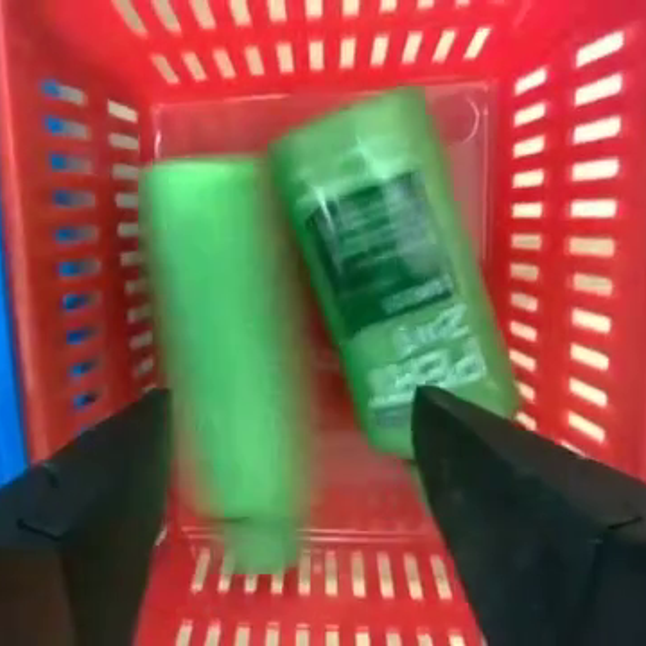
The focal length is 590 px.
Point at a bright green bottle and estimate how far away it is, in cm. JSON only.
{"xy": [225, 359], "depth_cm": 13.2}
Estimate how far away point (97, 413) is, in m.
0.13
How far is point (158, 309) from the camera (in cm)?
13.6
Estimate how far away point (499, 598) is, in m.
0.08
